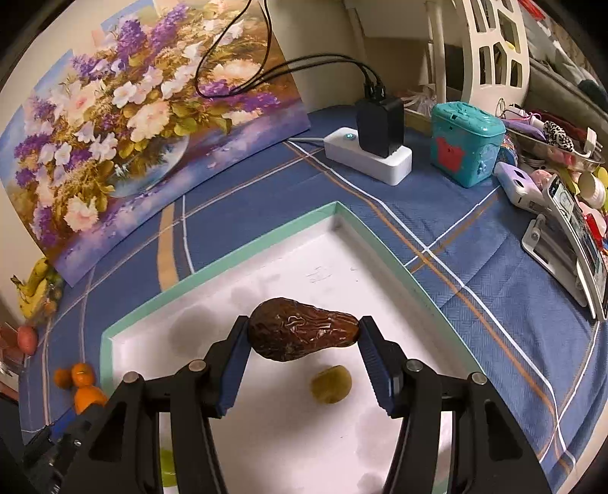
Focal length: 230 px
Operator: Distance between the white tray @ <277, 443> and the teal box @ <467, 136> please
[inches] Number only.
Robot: 12.6
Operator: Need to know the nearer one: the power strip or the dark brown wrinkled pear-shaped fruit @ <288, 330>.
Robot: dark brown wrinkled pear-shaped fruit
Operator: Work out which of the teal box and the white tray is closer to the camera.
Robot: white tray
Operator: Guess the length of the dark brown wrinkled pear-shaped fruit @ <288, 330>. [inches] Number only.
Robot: 2.0
